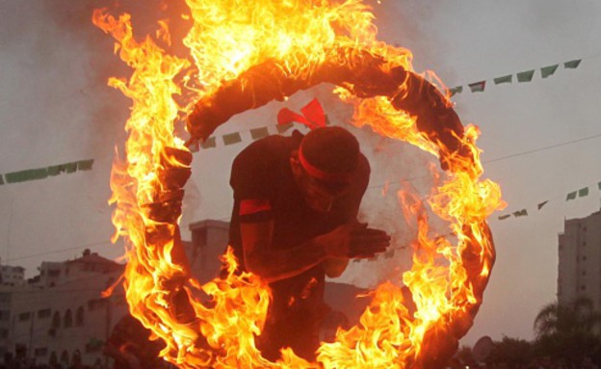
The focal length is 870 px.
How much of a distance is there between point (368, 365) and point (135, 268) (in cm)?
149

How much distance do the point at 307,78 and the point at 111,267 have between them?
52790mm

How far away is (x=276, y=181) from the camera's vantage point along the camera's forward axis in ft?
17.7

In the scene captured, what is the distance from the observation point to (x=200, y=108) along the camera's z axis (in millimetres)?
5238

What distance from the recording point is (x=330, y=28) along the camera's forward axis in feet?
19.2

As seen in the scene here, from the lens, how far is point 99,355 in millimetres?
58688

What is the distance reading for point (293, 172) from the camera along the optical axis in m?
5.38

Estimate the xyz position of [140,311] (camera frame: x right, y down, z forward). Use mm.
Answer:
(-927, 735, 5059)

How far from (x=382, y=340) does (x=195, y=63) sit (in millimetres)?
2173

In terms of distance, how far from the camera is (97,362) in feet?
161

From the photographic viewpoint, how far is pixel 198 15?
594cm

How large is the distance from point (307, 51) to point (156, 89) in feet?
3.27

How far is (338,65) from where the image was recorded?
5.46 m

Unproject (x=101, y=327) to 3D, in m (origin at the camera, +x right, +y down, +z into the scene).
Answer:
(-13.41, 9.61, 58.97)

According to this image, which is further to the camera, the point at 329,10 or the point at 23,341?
the point at 23,341

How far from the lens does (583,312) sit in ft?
185

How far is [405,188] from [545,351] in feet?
157

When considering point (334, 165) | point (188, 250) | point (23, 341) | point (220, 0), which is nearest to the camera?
point (334, 165)

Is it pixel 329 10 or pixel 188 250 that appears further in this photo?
pixel 188 250

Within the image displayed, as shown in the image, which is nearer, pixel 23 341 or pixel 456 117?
pixel 456 117

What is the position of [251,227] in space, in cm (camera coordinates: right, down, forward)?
(-29, 26, 519)

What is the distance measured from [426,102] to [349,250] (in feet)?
3.89

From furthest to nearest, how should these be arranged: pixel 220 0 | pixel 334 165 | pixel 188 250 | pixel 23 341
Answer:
pixel 23 341, pixel 188 250, pixel 220 0, pixel 334 165
